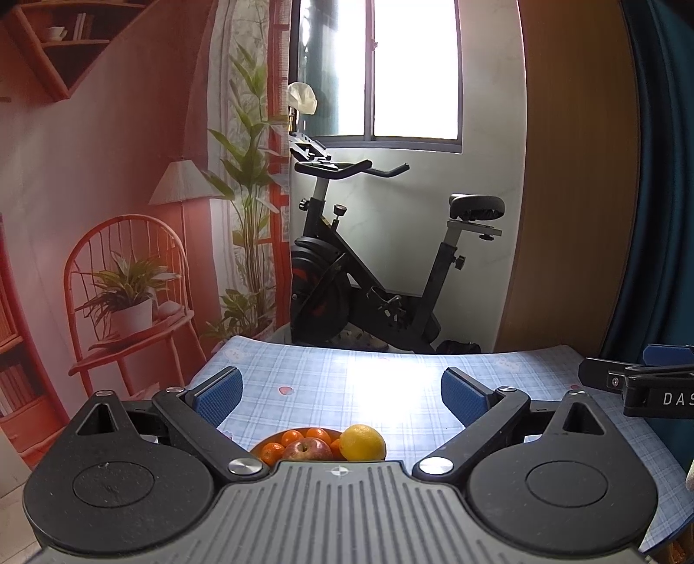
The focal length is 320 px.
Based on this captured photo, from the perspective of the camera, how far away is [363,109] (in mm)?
1502

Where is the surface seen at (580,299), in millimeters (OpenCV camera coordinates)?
(612, 14, 668)

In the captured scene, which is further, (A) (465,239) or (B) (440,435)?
(A) (465,239)

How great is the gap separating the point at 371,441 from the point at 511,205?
121.3 cm

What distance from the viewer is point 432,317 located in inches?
50.03

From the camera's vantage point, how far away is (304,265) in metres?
1.429

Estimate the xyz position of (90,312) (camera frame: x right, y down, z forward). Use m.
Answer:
(-0.647, 0.047, 0.655)

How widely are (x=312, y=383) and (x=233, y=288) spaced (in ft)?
2.068

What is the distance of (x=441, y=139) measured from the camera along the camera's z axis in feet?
4.613

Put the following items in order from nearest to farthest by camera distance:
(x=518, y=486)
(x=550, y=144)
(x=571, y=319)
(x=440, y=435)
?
(x=518, y=486) < (x=440, y=435) < (x=550, y=144) < (x=571, y=319)

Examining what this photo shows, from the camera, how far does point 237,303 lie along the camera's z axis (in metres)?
1.140

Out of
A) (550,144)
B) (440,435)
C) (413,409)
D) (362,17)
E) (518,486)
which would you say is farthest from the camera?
(362,17)

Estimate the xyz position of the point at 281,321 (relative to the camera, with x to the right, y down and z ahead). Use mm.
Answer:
(-261, 119, 1402)

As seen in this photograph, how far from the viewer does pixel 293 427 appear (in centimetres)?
49.6

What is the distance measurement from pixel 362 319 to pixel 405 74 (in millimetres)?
1253

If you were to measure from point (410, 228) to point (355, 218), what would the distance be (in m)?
0.280

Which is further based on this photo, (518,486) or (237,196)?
(237,196)

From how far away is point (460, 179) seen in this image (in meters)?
1.277

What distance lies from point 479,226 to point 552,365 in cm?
57.5

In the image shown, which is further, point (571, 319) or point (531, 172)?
point (571, 319)

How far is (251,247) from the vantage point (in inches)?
45.34

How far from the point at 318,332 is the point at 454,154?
1.012 meters

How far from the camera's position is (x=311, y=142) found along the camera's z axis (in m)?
1.340
